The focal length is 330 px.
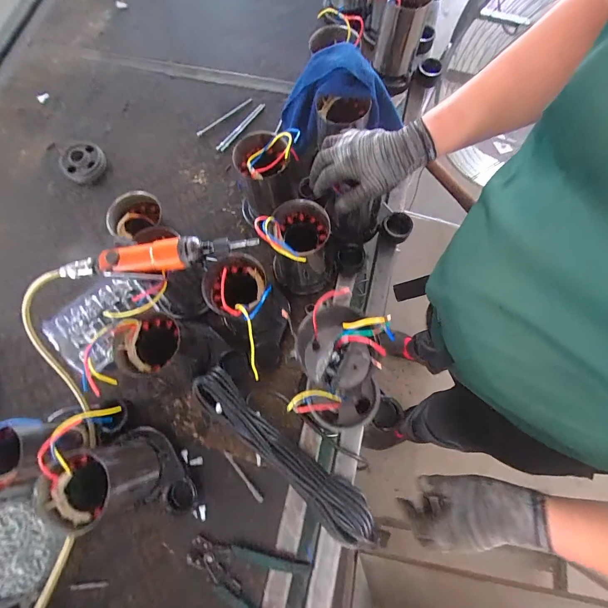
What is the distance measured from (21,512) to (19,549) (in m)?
0.052

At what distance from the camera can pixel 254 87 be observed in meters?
0.815

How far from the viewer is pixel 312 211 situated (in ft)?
1.696

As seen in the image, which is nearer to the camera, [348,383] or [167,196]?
[348,383]

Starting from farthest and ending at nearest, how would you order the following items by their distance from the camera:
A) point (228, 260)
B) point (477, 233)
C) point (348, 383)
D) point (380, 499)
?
point (380, 499), point (228, 260), point (348, 383), point (477, 233)

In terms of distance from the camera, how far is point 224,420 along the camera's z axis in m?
0.534

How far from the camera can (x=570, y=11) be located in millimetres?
356

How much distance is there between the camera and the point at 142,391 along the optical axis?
589mm

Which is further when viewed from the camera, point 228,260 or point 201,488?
point 201,488

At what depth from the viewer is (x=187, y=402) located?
59.1 centimetres

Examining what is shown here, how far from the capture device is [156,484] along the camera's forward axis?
0.525 m

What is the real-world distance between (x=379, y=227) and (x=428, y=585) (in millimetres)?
800

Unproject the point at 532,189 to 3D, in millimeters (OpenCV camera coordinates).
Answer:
(209, -105, 304)

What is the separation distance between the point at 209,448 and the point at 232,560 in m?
0.168

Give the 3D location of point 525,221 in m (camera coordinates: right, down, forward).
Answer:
(0.201, -0.075, 0.302)

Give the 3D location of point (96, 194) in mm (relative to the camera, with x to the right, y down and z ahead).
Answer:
(-457, -243, 733)

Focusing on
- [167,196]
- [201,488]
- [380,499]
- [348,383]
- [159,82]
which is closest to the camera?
[348,383]

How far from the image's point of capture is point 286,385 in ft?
1.923

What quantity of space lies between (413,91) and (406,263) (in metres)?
0.823

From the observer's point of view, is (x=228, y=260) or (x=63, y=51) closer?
(x=228, y=260)

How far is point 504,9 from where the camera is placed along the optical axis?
81.9 cm

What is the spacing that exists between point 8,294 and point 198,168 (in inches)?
18.48

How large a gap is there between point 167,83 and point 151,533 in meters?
0.968
